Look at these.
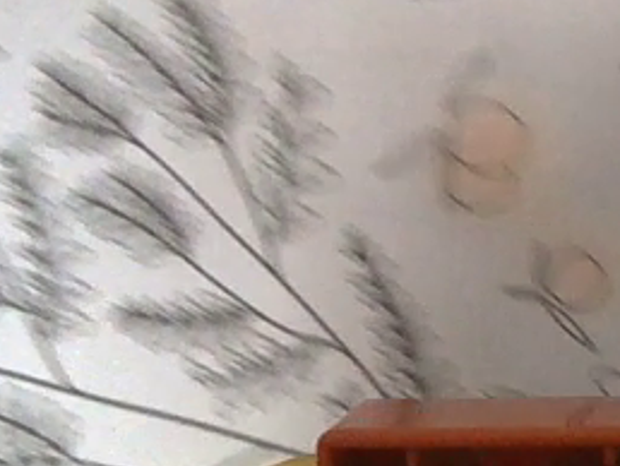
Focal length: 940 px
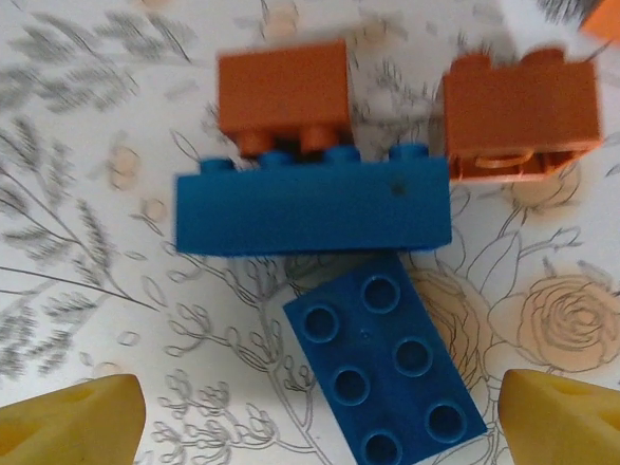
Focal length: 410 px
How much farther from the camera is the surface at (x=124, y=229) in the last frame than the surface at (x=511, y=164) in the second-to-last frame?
1 inch

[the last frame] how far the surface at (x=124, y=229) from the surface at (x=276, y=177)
3 inches

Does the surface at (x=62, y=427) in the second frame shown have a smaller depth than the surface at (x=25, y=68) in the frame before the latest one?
Yes

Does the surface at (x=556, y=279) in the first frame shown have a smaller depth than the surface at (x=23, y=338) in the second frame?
Yes

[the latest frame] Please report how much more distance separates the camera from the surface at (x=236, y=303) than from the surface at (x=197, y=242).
1 inch

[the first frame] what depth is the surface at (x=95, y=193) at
5 inches

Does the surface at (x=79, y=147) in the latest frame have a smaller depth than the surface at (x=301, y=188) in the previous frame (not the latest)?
No

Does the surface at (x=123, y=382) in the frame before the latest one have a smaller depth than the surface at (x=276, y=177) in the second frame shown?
No

